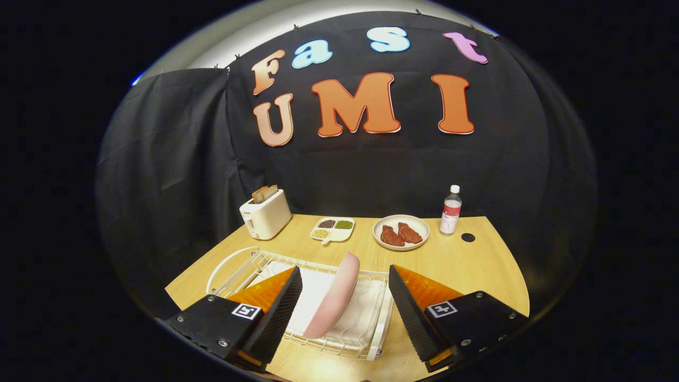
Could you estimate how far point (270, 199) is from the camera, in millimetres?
The distance between the camera and point (270, 199) comes out to 643 millimeters.
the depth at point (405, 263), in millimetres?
The distance from the camera to point (405, 263) is 438 millimeters.
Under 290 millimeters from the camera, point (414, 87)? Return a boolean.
False
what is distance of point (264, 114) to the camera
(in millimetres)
From the viewpoint of this photo, point (264, 114) is 754 millimeters away.
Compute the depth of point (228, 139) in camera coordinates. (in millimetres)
By my estimate, point (228, 139) is 865 millimeters from the camera.
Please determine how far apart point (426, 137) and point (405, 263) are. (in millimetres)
As the crow flies, point (426, 137) to point (405, 263) is 515 millimeters.
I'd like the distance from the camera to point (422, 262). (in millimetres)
The distance from the camera to point (422, 262) is 426 millimeters.
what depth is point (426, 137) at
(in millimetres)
The z-distance from the camera to point (426, 137) is 575 millimeters.
